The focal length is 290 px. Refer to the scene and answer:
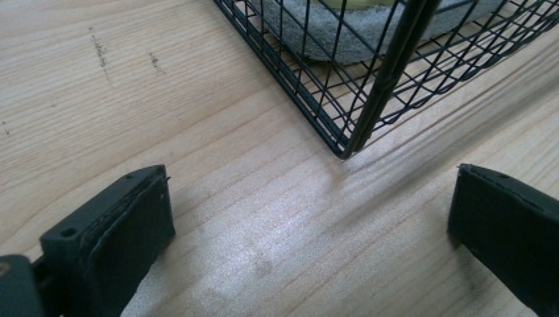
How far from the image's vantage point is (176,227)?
0.323 ft

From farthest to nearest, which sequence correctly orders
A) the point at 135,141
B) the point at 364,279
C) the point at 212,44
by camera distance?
the point at 212,44, the point at 135,141, the point at 364,279

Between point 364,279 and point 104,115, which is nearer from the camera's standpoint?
point 364,279

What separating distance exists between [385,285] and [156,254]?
0.07 meters

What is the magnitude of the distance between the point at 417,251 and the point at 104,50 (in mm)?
159

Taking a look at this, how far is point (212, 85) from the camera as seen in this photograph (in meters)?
0.13

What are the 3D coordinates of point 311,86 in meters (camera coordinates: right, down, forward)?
(0.014, -0.032, 0.125)

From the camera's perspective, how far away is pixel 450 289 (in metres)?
0.09

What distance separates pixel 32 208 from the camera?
10.2 centimetres

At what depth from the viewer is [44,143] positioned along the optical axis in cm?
11.3

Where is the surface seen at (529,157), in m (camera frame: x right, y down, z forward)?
(0.096, 0.000, 0.109)

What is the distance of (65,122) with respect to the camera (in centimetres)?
11.8

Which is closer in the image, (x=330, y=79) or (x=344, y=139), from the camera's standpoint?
(x=344, y=139)

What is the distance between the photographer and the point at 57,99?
123mm

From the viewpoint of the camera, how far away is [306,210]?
101 millimetres

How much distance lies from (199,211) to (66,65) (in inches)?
3.92

